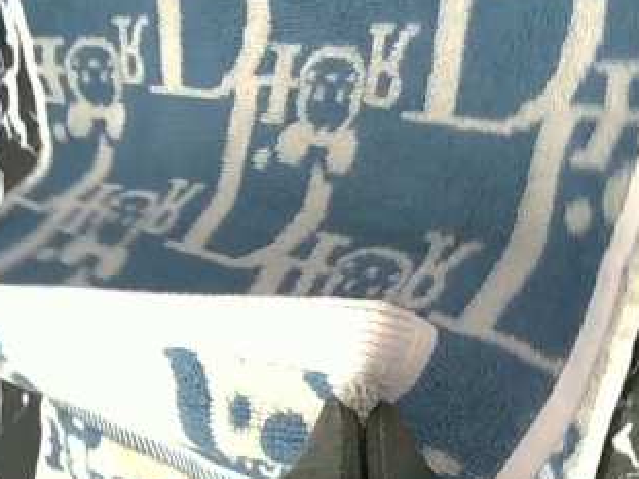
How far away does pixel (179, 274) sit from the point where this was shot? 24.4 centimetres
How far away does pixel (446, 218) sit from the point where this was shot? 21.5 centimetres
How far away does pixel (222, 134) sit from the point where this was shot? 27.0 centimetres
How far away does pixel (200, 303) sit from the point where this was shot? 16.5 centimetres
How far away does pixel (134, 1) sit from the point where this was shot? 28.6 centimetres
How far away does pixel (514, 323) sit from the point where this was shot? 18.6 centimetres
